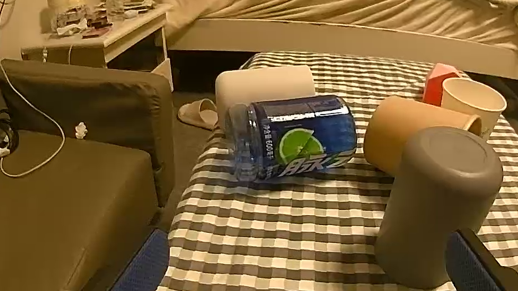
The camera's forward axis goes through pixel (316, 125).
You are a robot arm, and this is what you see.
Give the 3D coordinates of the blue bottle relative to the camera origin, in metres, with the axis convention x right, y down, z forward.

[-0.004, 0.002, 0.288]

